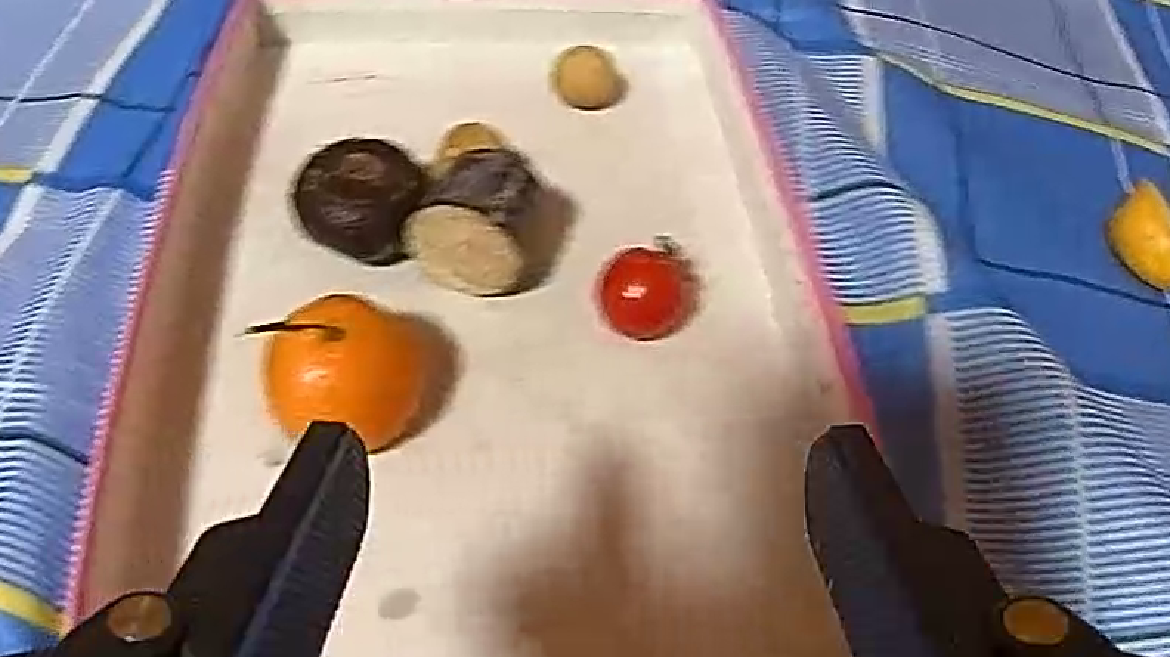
To grasp the red tomato, the gripper must open about 3 cm.
The camera is separated from the pink-rimmed white tray by 20 cm.
